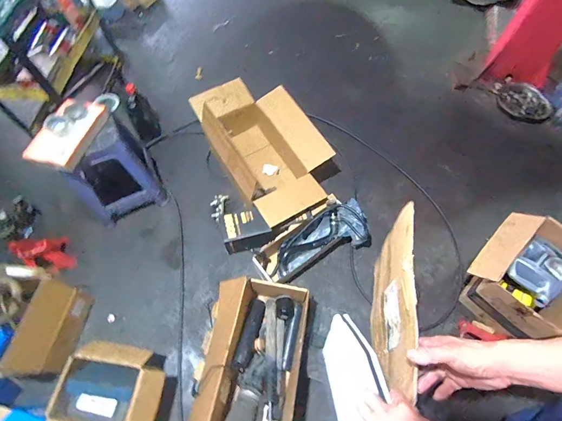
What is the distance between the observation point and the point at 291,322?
1360mm

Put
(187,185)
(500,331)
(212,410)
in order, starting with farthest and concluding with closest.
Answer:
(187,185) > (500,331) > (212,410)

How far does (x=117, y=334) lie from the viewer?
1.392 meters

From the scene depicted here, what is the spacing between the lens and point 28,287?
1342 millimetres

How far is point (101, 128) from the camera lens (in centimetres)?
134.5

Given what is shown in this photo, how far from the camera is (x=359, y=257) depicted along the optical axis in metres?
1.538

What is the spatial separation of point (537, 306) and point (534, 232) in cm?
30.9

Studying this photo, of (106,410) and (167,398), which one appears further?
(167,398)

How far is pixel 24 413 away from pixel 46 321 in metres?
0.332

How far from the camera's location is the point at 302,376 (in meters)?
1.246

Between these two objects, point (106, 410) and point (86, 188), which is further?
point (86, 188)

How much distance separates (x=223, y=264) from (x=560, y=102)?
2423mm

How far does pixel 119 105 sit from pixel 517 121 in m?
2.566

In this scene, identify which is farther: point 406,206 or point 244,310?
point 244,310

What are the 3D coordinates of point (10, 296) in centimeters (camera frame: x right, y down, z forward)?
(-110.0, 34.8, 124.7)

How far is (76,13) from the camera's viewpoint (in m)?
1.874

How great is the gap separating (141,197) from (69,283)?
1.746 ft

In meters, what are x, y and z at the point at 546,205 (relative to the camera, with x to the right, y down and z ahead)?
(1.503, -0.029, 1.742)

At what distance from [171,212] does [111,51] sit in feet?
5.021

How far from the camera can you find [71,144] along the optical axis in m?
1.267

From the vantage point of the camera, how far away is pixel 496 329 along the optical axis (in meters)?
1.397

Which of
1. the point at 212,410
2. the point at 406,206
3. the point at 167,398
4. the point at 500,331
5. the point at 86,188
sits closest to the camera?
the point at 406,206

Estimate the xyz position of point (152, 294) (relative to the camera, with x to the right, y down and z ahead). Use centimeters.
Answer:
(-62.6, 41.0, 149.6)
